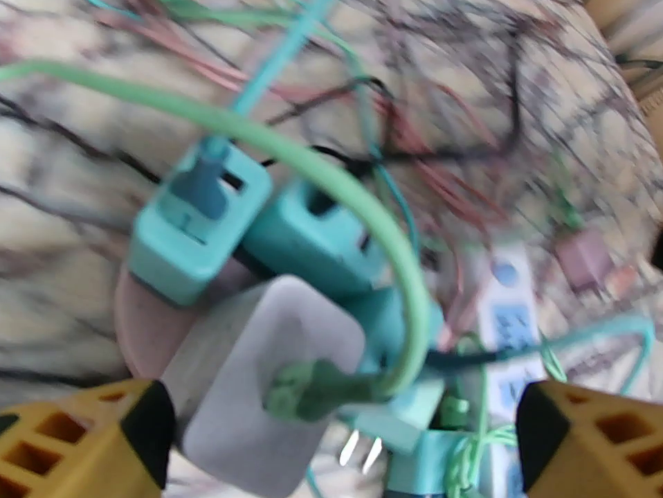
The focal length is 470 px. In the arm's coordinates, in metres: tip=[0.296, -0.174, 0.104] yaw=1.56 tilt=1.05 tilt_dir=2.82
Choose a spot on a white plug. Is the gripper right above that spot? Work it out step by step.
White plug: pixel (269, 381)
Spot straight below the gripper: (323, 395)
Error right in the picture ≈ -0.008 m
Error up in the picture ≈ 0.004 m
Picture right, in the arm's axes = (cos(yaw), sin(yaw)) = (cos(1.56), sin(1.56)) = (0.011, 1.000)
Picture up, in the arm's axes = (-sin(yaw), cos(yaw)) = (-1.000, 0.011)
Move = error right · picture right + error up · picture up = -0.008 · (0.011, 1.000) + 0.004 · (-1.000, 0.011) = (-0.004, -0.008) m
Target = tip + move = (0.296, -0.174) + (-0.004, -0.008) = (0.292, -0.182) m
Distance to move = √((-0.004)² + (-0.008)²) = 0.009 m
Lined up (within 0.02 m)? 0.009 < 0.02, so yes
